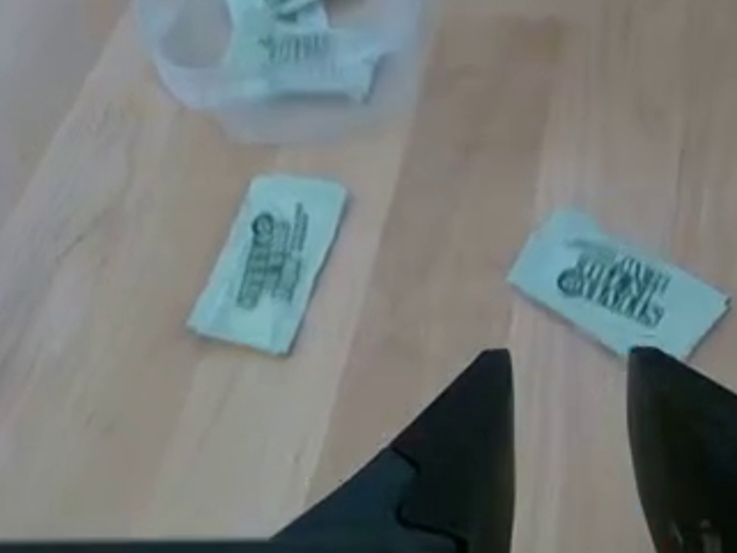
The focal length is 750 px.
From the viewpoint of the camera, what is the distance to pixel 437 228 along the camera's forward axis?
0.24 meters

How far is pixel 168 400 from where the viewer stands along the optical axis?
0.24 metres

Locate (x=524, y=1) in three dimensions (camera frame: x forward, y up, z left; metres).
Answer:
(0.278, 0.107, -0.060)

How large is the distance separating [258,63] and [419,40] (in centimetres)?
6.1

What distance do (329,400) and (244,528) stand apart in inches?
1.61

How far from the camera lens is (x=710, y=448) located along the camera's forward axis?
0.231 ft

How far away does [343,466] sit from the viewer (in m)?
0.21

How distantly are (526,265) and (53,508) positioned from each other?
0.505 feet

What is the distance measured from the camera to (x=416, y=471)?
70mm

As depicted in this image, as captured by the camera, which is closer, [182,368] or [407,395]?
[407,395]

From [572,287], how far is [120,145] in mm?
177

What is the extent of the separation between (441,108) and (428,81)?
0.57 inches

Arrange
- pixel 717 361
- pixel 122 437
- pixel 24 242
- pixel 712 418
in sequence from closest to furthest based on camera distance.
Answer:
pixel 712 418, pixel 717 361, pixel 122 437, pixel 24 242

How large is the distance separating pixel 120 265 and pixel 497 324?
13.0 cm

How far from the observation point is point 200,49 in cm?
30.6

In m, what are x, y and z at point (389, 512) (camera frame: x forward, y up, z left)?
(0.063, -0.019, -0.002)

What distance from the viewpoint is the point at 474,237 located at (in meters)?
0.24

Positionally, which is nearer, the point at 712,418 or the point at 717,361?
the point at 712,418

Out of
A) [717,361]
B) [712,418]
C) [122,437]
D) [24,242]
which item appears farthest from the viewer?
[24,242]

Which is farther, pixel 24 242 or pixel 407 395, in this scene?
pixel 24 242

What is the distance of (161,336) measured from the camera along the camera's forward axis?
0.25m

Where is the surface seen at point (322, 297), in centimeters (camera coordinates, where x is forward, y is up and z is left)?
(24.1, -0.6, 1.3)

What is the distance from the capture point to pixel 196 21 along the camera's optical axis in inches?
12.35
